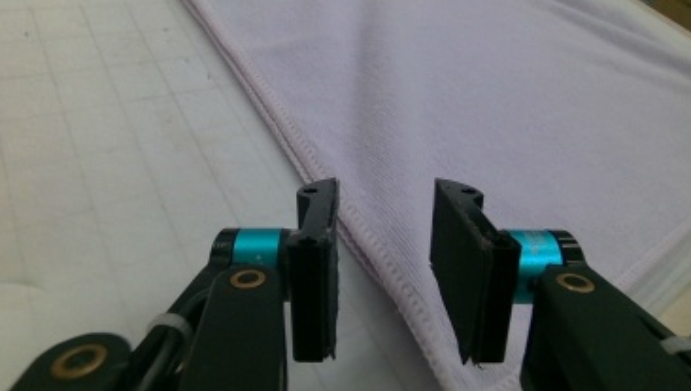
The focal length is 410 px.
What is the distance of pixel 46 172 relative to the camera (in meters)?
0.133

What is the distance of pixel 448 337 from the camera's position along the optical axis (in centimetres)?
11.4

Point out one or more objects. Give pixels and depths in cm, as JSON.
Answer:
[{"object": "towel", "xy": [512, 82], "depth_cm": 24.2}]

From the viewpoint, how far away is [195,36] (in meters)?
0.199

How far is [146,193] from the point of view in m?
0.138

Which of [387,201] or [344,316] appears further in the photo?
[387,201]

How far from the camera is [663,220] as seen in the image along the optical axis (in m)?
0.198

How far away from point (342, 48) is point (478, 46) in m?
0.096

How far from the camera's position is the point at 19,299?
10.8 cm

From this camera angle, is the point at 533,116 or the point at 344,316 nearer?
the point at 344,316

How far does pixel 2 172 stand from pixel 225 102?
0.264 ft

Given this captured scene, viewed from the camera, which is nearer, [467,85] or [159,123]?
[159,123]

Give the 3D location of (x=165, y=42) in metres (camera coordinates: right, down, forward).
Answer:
(-0.084, -0.072, 0.191)

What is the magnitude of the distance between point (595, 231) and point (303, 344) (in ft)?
0.526

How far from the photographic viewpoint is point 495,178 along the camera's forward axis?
187 mm

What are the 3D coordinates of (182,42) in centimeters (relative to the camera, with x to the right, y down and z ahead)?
(-7.8, -7.3, 19.4)

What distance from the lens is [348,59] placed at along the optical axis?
0.218m

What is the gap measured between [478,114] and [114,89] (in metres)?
0.170
